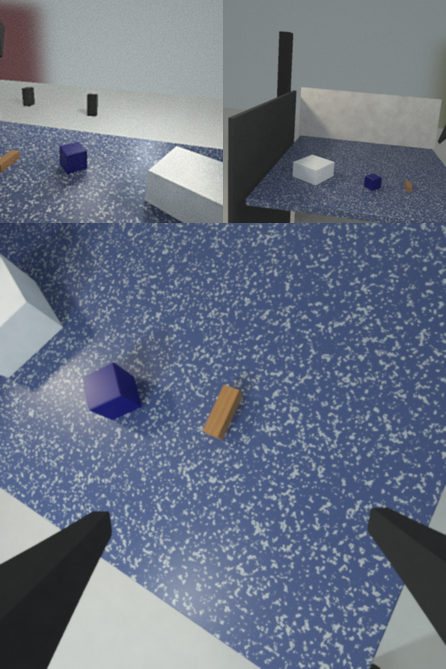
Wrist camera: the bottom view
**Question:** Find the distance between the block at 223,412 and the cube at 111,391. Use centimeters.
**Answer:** Measured point to point, the block at 223,412 and the cube at 111,391 are 15 cm apart.

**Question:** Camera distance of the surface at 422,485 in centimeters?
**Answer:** From the viewpoint of this photo, the surface at 422,485 is 30 cm away.

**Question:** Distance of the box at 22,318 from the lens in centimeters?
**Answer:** The box at 22,318 sits 44 cm from the camera.

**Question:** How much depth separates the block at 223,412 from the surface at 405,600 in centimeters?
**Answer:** From the viewpoint, the surface at 405,600 is farther than the block at 223,412 by approximately 51 cm.

